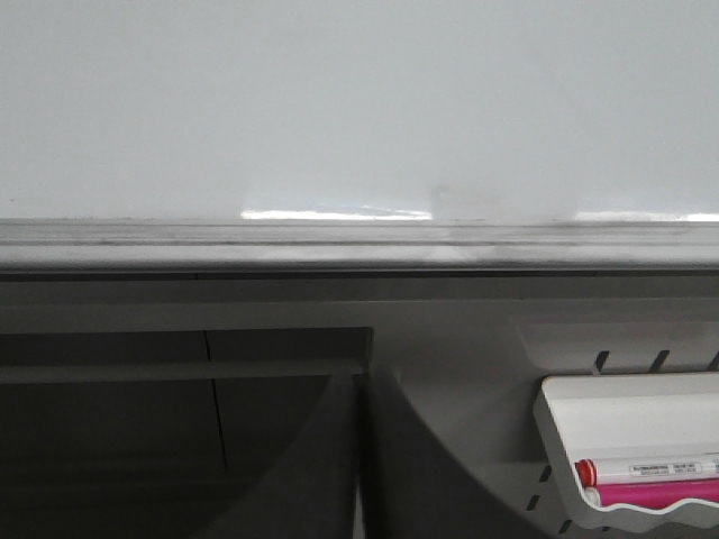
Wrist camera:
(1) How close are the fingertips to the rail at 360,240, distance-wise? [metres]
Solution: ~0.121m
(2) Please give the three-axis offset from the jaws to the white tray at 629,450. [metres]
Solution: 0.164m right; 0.159m down; 0.175m forward
